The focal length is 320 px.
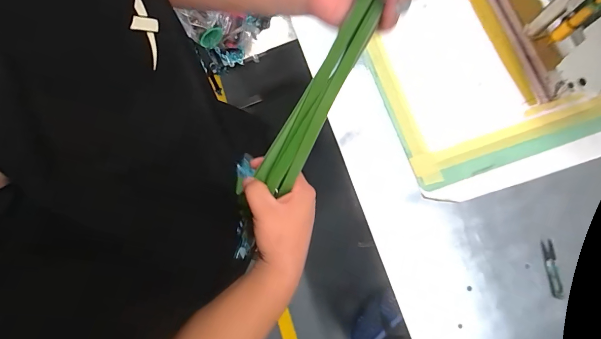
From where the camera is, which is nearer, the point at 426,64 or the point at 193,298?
the point at 193,298

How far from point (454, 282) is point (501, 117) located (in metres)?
0.349

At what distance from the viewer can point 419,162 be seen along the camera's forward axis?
2.097 feet

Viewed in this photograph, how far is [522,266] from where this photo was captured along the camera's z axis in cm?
60.1

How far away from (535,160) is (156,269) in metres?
0.693

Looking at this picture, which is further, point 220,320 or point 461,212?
point 461,212

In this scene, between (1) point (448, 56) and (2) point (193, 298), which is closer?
(2) point (193, 298)

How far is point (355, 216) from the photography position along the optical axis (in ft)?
4.796

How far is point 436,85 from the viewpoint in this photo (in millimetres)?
710

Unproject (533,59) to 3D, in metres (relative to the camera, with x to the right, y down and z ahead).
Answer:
(0.499, -0.235, 0.688)

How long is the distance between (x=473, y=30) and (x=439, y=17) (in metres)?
0.078

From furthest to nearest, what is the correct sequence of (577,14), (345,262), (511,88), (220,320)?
(345,262)
(511,88)
(577,14)
(220,320)

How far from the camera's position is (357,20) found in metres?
0.321

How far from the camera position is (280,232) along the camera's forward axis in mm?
344

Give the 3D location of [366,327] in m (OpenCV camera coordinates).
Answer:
(0.260, 0.623, 1.274)

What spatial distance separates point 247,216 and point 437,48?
57.9cm

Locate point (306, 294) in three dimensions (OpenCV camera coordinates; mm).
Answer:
(29, 580, 1494)

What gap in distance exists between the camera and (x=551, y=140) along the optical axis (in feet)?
2.105

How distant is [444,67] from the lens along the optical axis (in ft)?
2.320

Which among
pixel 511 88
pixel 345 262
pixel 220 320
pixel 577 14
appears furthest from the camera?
pixel 345 262

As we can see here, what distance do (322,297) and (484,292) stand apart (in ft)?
3.181

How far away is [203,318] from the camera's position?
340mm

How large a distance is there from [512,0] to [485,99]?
0.250 m
